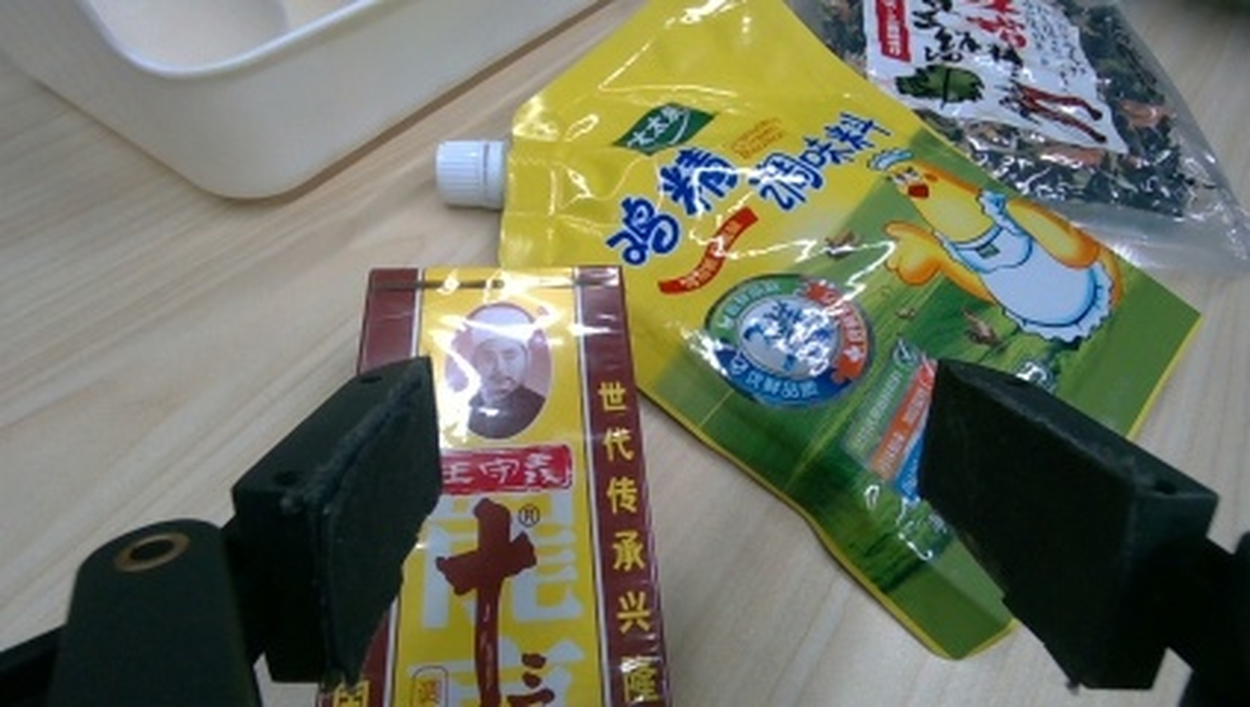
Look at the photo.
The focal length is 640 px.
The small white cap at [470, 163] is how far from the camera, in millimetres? 195 mm
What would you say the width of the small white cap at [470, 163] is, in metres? 0.021 m
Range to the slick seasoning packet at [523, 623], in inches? 4.5 in
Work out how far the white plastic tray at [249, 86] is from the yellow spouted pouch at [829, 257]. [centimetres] 16.3 cm
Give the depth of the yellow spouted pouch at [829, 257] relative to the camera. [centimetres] 17.8 cm
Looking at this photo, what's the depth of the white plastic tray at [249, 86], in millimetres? 169 mm
